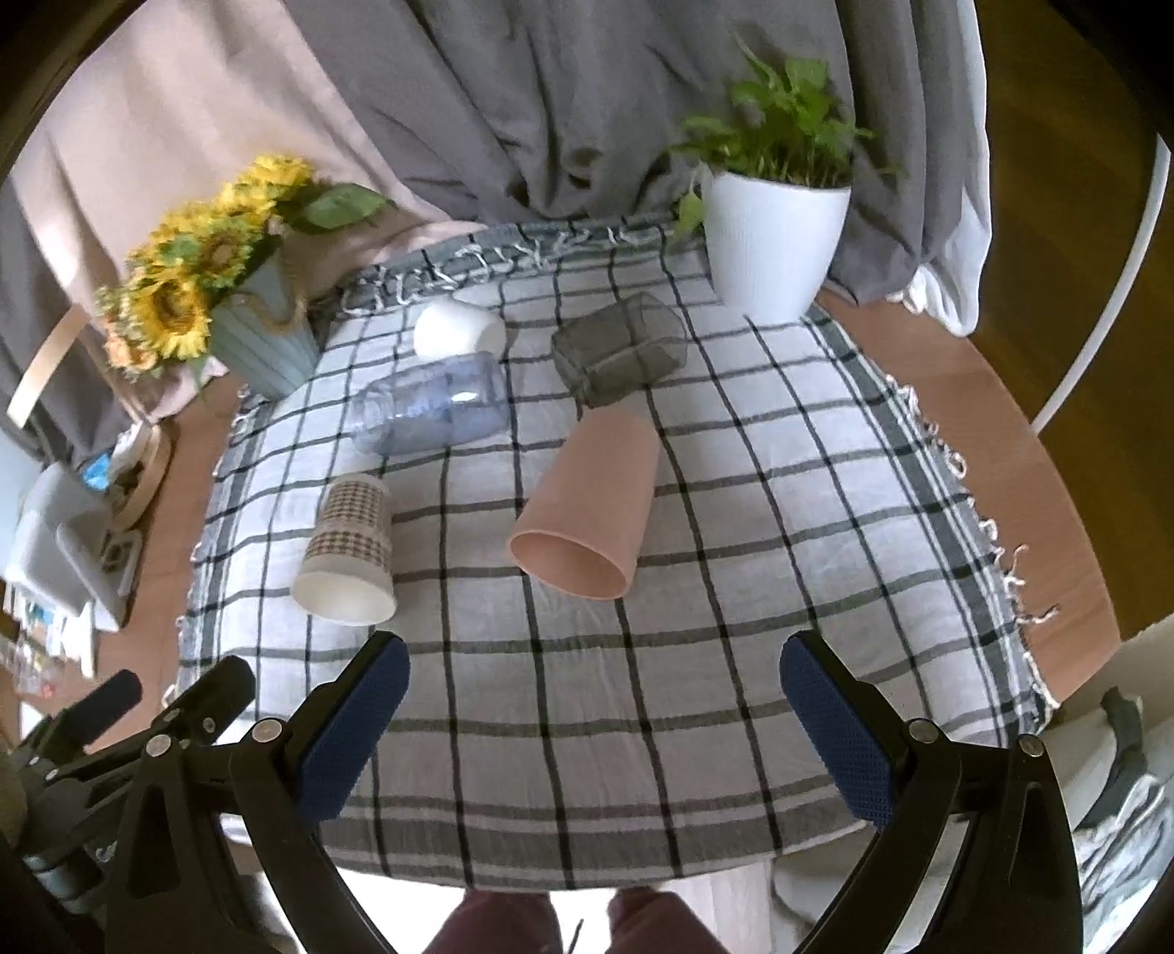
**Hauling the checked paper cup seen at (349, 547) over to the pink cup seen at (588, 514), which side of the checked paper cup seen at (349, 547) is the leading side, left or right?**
right

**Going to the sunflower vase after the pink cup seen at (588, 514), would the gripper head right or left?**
left

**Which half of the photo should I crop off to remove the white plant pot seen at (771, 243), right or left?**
right

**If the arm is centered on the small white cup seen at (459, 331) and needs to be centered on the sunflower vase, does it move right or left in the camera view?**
left

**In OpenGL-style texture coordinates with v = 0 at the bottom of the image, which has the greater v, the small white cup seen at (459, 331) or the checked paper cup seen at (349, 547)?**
the small white cup

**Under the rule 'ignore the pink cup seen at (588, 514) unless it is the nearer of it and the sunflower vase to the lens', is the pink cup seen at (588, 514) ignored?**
no

